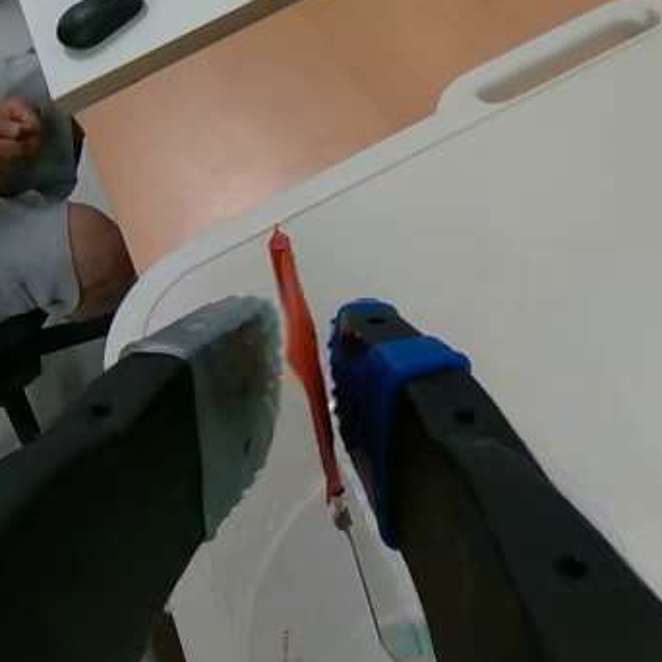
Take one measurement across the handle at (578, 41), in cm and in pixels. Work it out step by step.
True size ≈ 13.5 cm
Edges: (438, 112), (660, 1)
Apparent size = √((660 − 438)² + (112 − 1)²) = 248 px
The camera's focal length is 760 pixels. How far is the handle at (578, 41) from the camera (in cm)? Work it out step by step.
Distance from the camera = focal length × true size / apparent size = 760 × 13.5 / 248 = 41.4 cm
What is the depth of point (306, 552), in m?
0.209
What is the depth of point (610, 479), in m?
0.273
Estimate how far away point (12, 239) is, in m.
0.952
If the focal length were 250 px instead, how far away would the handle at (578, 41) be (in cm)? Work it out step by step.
Distance from the camera = focal length × true size / apparent size = 250 × 13.5 / 248 = 13.6 cm
